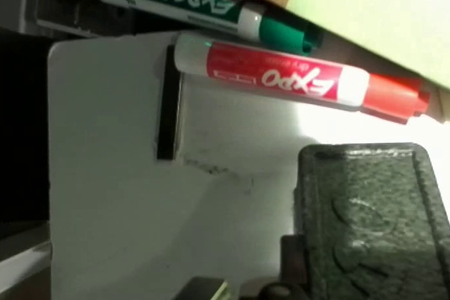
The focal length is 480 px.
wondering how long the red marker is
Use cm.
12.7 cm.
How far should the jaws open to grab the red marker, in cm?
1.7 cm.
